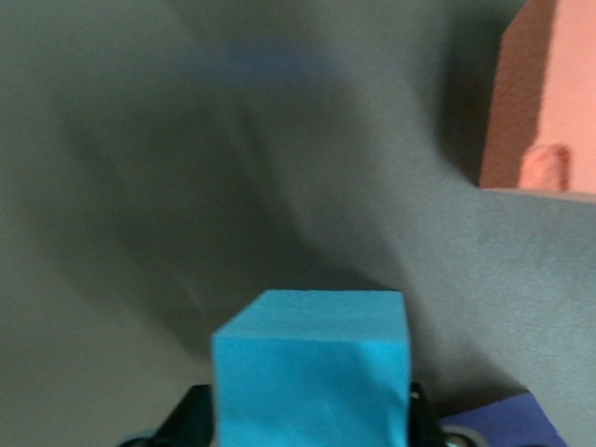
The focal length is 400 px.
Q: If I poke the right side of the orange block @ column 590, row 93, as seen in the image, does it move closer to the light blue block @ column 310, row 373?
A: yes
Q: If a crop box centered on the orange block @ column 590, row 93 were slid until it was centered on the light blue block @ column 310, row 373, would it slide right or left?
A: left
